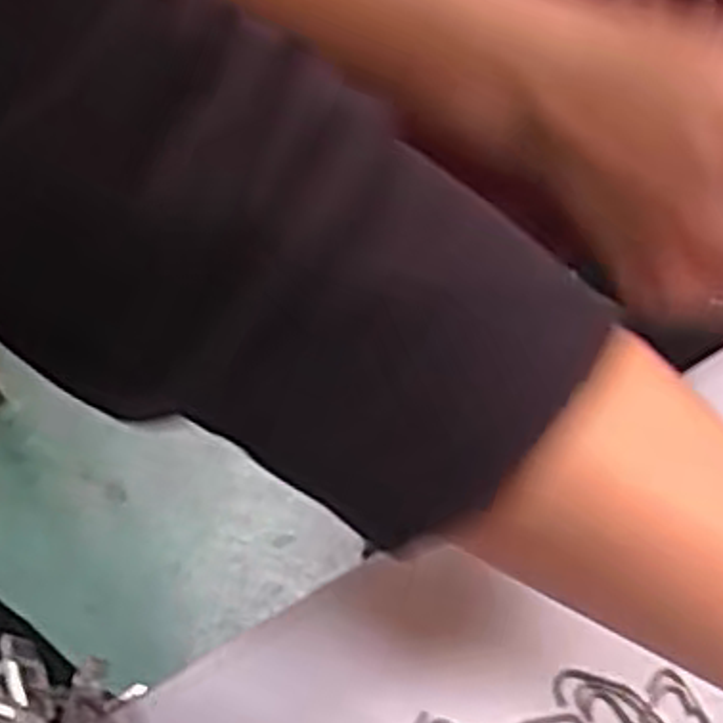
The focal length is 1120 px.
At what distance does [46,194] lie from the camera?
205 mm

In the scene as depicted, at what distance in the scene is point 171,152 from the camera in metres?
0.21

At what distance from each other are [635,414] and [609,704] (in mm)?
170

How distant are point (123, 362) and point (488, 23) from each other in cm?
13.7

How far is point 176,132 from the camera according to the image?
207 millimetres

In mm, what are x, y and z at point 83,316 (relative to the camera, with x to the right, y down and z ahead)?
(-56, -10, 234)

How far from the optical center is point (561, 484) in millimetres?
249

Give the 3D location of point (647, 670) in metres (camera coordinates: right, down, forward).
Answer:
(0.098, 0.104, 0.385)

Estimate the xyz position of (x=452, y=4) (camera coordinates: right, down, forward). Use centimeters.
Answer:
(2.5, -9.9, 30.3)

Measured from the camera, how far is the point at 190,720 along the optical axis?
0.39 m

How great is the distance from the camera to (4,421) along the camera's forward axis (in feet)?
4.29

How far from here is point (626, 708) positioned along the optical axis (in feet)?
1.25

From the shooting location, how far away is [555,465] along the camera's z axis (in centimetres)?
24.8

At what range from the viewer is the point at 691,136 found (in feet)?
0.88
